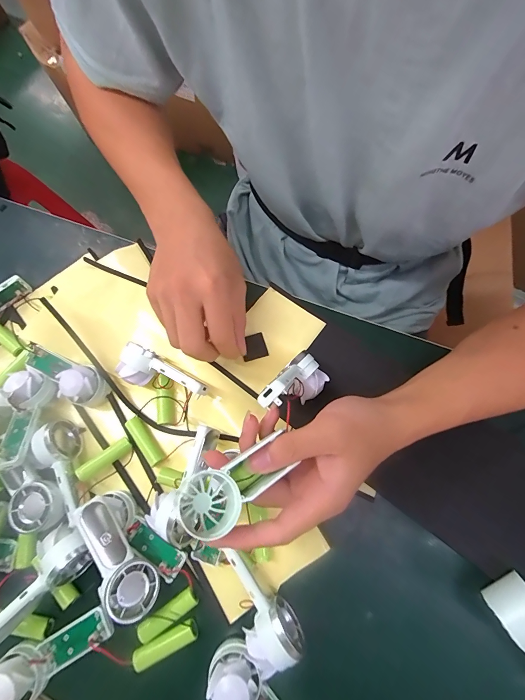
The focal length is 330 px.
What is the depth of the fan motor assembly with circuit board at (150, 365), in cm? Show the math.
Endpoints: (123, 348), (204, 395)
True size ≈ 9.0 cm
Size in the image = √((204 − 123)² + (395 − 348)²) = 94 px
Depth = focal length × true size ÷ size in the image = 330 × 9.0 ÷ 94 = 31.6 cm
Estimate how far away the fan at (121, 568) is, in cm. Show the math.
Endpoints: (97, 496), (140, 620)
True size ≈ 10.5 cm
Size in the image = √((140 − 97)² + (620 − 496)²) = 131 px
Depth = focal length × true size ÷ size in the image = 330 × 10.5 ÷ 131 = 26.5 cm
